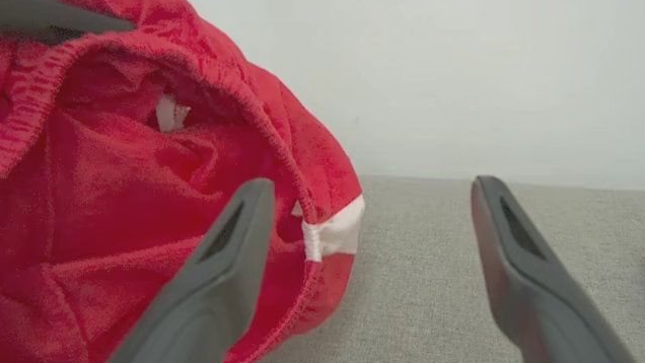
measured depth of point (76, 359) - 7 inches
viewer distance to point (95, 8) - 8 inches
point (416, 4) to point (284, 46) dist - 7 inches
sensor-to-point (284, 46) distance - 25 inches
point (590, 244) depth estimate - 14 inches
point (399, 35) distance from lens - 24 inches
